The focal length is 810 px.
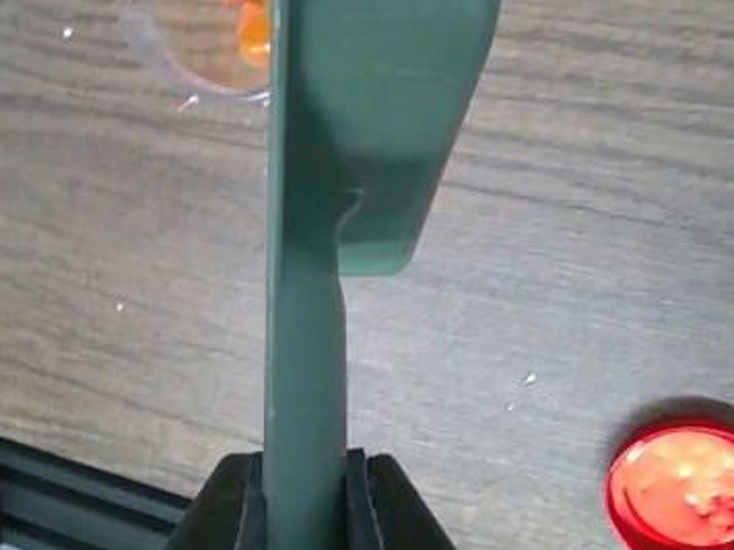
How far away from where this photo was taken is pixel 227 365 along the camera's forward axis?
0.371 m

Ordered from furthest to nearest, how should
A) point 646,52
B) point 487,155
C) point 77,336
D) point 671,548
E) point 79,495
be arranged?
1. point 79,495
2. point 77,336
3. point 671,548
4. point 487,155
5. point 646,52

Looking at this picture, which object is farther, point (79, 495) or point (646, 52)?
point (79, 495)

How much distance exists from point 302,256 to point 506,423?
0.871ft

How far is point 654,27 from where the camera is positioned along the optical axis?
0.285 m

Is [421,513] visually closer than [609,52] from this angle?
Yes

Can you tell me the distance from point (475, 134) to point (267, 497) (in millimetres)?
248

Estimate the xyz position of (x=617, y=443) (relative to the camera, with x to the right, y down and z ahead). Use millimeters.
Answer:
(98, 66, 333)

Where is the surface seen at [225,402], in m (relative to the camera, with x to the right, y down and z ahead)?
(-0.066, 0.059, 0.377)

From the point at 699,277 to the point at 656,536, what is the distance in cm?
10.7

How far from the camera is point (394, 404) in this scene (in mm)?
354

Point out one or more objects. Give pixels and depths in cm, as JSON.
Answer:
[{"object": "red lid", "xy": [697, 501], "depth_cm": 32.9}]

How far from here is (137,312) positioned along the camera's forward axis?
0.376 metres

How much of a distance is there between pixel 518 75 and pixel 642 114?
46mm

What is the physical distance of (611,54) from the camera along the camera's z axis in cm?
29.1

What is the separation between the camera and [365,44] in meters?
0.083

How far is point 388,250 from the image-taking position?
0.122 meters

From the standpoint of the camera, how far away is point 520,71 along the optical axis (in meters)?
0.301
